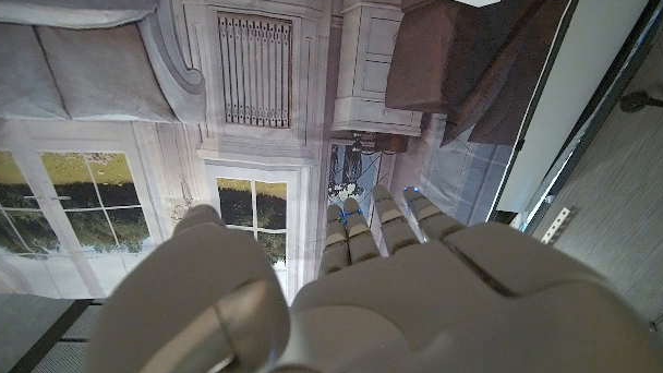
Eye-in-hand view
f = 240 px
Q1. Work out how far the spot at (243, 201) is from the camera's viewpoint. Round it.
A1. 60cm

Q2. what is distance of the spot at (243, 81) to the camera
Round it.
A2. 50cm

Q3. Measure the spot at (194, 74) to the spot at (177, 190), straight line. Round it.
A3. 26cm

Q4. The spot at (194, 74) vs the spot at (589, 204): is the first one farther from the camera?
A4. No

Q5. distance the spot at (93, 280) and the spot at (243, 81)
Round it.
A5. 66cm

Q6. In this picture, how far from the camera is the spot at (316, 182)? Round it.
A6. 61cm

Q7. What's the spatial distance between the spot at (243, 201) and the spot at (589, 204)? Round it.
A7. 188cm

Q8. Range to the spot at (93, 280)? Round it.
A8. 65cm

